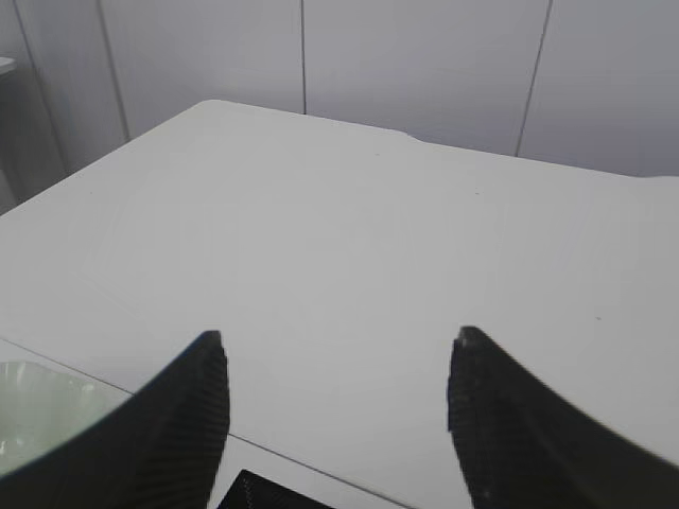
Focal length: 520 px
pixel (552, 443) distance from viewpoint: 0.07 metres
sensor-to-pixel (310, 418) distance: 0.44 metres
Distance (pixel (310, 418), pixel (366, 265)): 0.21 metres
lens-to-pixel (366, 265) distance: 0.59 metres
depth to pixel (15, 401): 0.42 metres
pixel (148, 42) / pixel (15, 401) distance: 0.85 metres
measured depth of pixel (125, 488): 0.06 metres
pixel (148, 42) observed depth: 1.08 metres
